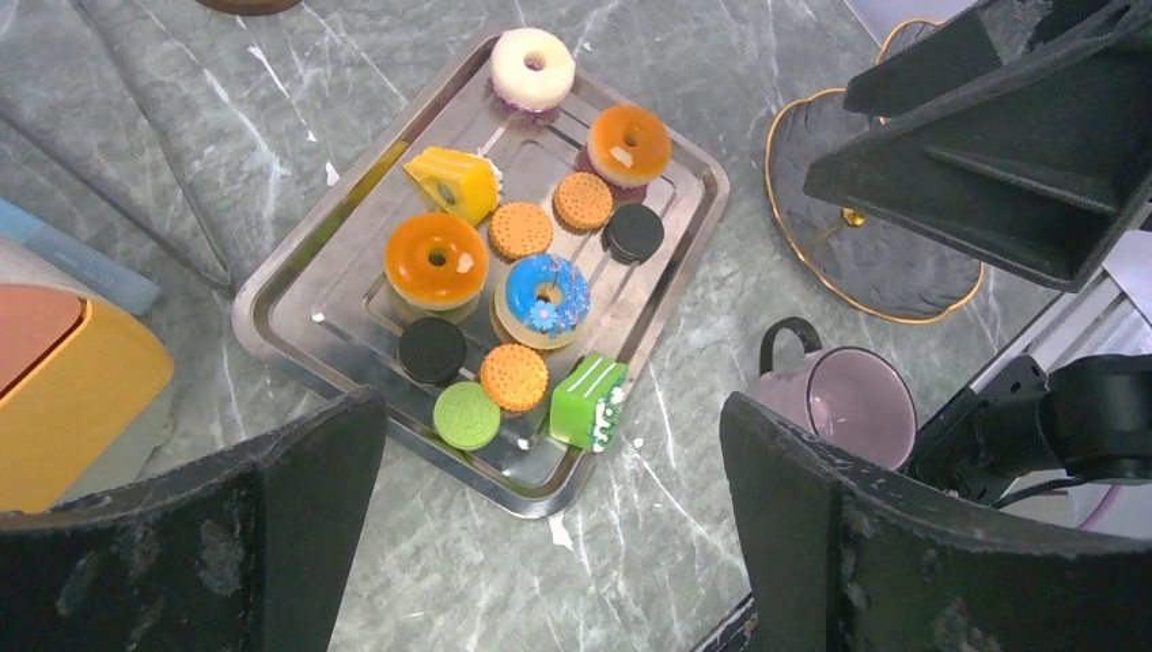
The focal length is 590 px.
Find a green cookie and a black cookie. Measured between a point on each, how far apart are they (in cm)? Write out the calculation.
Green cookie: pixel (466, 414), depth ≈ 39.3 cm
Black cookie: pixel (434, 348), depth ≈ 39.7 cm
Offset across the image ≈ 5.0 cm
Depth offset = 39.7 − 39.3 = 0.4 cm
Straight-line distance = √(offset across the image² + depth offset²) = √(5.0² + 0.4²) = 5.0 cm
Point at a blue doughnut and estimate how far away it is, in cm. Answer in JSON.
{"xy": [548, 294], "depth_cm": 43.2}
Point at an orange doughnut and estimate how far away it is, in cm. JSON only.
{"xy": [436, 260], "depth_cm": 40.8}
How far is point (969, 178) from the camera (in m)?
0.167
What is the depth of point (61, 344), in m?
0.201
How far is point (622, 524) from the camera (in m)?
0.410
